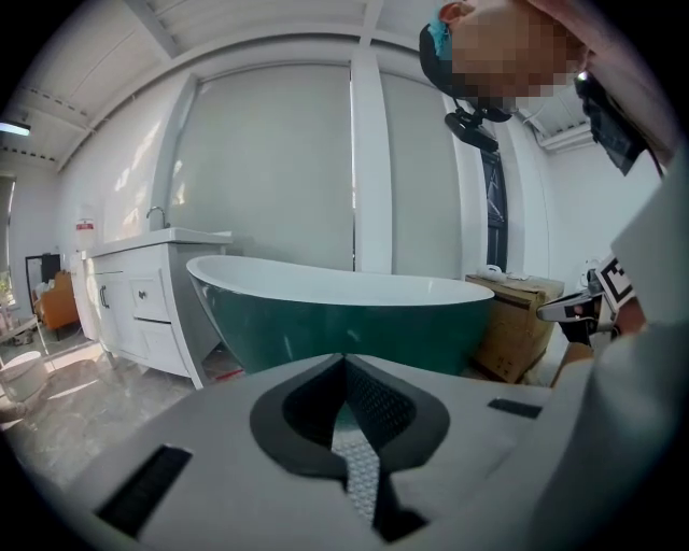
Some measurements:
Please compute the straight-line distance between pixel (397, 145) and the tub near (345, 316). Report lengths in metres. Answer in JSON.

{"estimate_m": 1.449}

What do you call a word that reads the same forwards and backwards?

It is called a palindrome.

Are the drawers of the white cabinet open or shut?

They are shut.

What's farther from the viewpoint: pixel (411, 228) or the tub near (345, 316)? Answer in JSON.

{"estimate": "pixel (411, 228)"}

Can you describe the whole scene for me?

A bright room with pale walls is seen through a round, wide-angle lens, with dark gripper jaws in the foreground. A bathtub that is green outside and white inside stands in the middle, with a white cabinet and sink to its left and a cardboard box to its right. A person whose face is blurred out leans in at the upper right.

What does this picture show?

It shows a fisheye view from a gripper facing a freestanding bathtub in a white room, with a person leaning in from the right.

